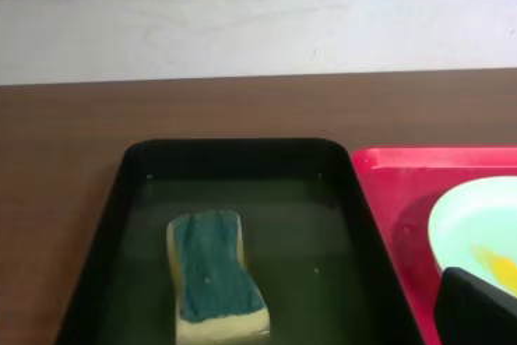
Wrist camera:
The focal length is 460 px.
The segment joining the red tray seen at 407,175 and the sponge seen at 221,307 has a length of 23.9 cm.
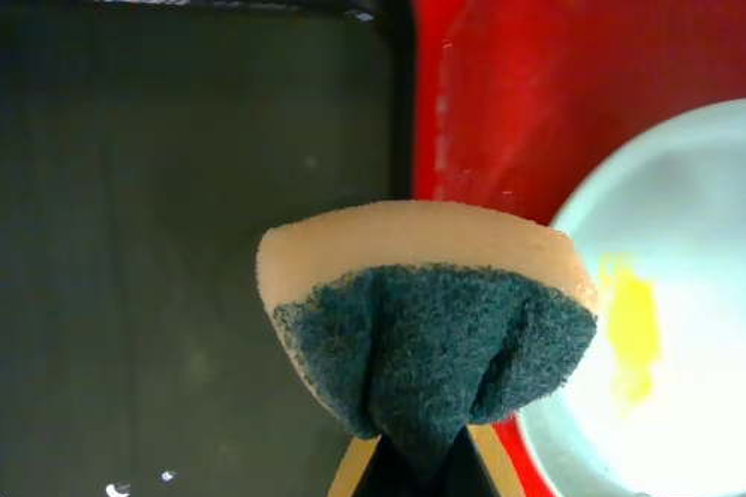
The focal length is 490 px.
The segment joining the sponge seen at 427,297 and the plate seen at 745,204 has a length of 18.6 cm.
